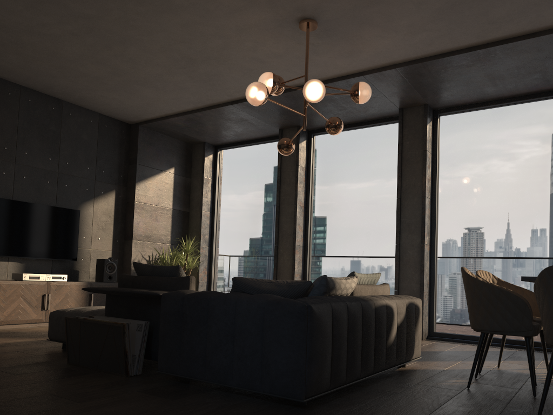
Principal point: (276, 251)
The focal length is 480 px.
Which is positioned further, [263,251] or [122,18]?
[263,251]

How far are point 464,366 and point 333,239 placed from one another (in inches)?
128

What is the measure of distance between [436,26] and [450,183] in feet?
7.56

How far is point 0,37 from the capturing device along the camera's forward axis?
490cm

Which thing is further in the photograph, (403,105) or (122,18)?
(403,105)

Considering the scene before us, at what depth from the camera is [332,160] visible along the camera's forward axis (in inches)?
282

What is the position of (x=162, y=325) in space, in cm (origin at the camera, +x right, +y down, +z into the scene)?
(-73, 48, 306)

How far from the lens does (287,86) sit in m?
4.30

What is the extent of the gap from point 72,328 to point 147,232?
4248 mm

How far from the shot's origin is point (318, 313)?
2.54m

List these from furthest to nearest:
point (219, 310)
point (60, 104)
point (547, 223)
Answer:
point (60, 104)
point (547, 223)
point (219, 310)

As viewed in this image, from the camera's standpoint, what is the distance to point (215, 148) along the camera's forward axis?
845 cm

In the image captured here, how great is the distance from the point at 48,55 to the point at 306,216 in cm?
396

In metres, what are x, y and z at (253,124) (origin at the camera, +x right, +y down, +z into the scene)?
(-0.36, -1.92, 7.21)

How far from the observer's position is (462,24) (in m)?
4.32

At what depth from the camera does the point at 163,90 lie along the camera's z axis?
6.14m

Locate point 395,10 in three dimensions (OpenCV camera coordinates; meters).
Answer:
(1.03, -2.09, 4.14)

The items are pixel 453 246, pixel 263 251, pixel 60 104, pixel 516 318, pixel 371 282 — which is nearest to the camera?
pixel 516 318

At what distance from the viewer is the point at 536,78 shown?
5.25 meters

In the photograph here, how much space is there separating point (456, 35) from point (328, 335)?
346 centimetres

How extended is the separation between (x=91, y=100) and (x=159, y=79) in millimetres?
1391

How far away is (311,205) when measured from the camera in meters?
7.32

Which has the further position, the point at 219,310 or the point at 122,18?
the point at 122,18
